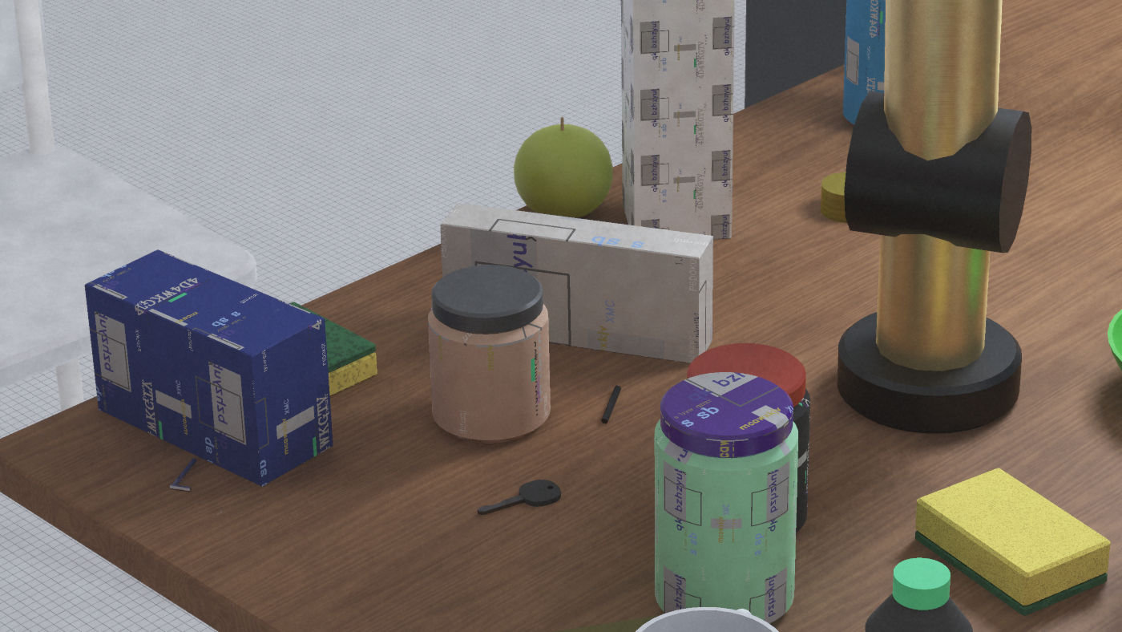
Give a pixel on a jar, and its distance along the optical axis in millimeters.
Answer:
(489, 354), 1786 millimeters

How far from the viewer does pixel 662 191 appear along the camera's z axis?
2.06m

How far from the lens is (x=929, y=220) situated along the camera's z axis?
176.7 centimetres

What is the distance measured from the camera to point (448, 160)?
13.675ft

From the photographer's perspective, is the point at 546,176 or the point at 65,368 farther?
the point at 65,368

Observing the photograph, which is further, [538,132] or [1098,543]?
[538,132]

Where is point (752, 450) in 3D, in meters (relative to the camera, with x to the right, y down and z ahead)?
(0.108, 0.076, 1.567)

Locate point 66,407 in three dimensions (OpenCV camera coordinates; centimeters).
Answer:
(-58.2, 10.8, 327.1)

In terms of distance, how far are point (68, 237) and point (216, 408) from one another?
1.20 meters

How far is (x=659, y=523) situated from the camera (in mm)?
1615

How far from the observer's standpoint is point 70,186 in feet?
9.98

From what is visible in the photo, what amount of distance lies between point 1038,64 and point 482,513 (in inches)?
32.88

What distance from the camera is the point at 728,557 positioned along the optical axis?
159.4 centimetres

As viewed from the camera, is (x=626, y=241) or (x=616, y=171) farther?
(x=616, y=171)

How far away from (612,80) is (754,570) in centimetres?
286.8

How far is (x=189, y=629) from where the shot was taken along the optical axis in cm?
309.5

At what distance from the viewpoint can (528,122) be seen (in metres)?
4.29

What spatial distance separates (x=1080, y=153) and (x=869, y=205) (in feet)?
1.57
